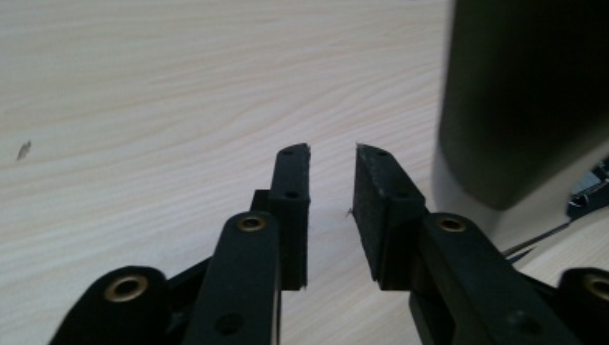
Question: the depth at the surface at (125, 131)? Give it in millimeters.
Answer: 248 mm

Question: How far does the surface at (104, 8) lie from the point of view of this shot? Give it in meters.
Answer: 0.325 m

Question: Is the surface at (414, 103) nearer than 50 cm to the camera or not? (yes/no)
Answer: yes

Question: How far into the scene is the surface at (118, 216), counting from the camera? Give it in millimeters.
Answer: 210 mm

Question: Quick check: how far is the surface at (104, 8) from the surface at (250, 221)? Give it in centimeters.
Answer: 35.0 cm

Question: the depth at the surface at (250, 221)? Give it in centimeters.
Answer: 7.7 cm

